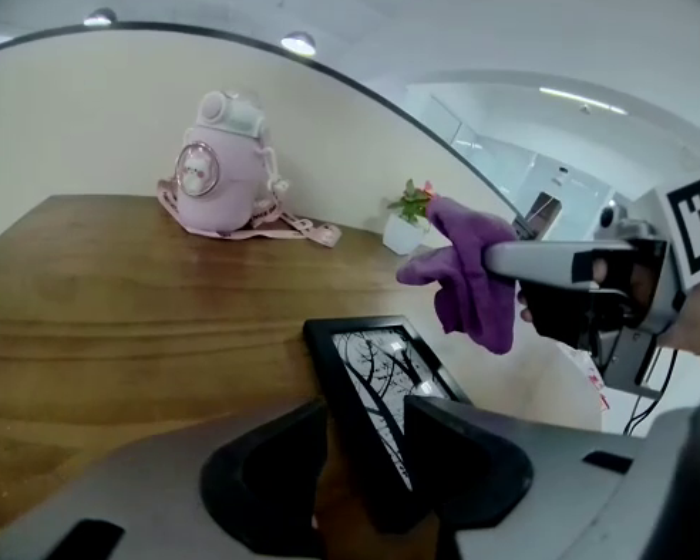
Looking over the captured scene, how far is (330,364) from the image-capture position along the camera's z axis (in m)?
0.143

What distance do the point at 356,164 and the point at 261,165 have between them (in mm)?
220

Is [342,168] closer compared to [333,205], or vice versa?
[342,168]

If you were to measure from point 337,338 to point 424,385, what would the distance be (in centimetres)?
8.3

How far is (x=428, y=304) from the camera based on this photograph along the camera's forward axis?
30.6 centimetres

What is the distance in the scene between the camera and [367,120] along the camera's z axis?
1.142 ft

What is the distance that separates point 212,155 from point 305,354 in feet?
0.705

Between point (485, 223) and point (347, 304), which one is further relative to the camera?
point (347, 304)

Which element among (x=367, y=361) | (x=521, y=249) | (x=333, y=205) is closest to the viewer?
(x=521, y=249)

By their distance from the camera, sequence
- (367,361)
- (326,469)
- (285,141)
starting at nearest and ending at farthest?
(326,469), (367,361), (285,141)

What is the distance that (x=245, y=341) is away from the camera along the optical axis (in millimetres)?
146

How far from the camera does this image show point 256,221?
0.296 metres

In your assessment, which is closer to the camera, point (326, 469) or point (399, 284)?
point (326, 469)

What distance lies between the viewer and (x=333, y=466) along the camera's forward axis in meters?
0.095

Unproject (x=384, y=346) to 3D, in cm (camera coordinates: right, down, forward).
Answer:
(3.1, 5.9, 18.3)

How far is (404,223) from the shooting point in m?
0.408

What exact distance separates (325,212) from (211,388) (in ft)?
1.254

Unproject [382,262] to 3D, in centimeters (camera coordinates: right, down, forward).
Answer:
(5.6, -3.2, 37.1)

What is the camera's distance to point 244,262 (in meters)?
0.226

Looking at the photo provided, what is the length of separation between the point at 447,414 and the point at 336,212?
0.425 m

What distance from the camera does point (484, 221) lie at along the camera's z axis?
13.9 cm

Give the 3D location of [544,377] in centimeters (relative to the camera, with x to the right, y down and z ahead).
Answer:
(32.3, 15.8, 25.7)
